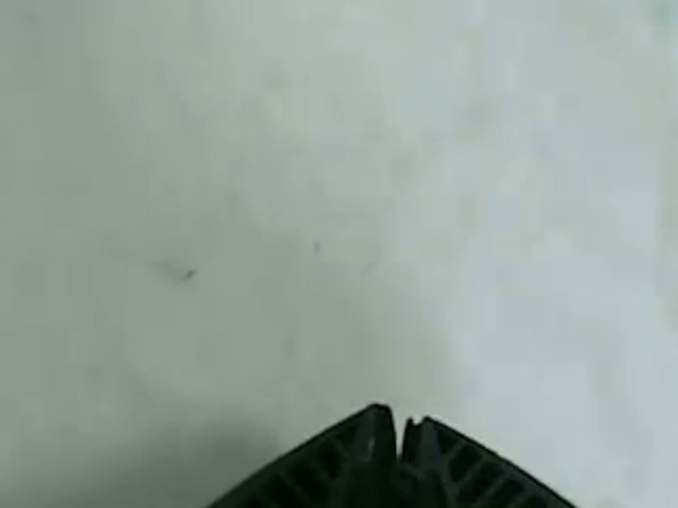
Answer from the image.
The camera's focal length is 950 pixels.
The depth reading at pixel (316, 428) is 14.6 centimetres.
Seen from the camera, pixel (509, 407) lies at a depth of 14.8 centimetres.
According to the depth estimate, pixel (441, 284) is 15.1 centimetres from the camera.
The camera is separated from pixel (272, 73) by 15.5 centimetres.
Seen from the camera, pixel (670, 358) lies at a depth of 15.2 centimetres.
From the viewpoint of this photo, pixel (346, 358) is 14.8 centimetres away.
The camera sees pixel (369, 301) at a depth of 15.0 centimetres.
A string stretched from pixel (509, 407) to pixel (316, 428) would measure 3.0 centimetres.
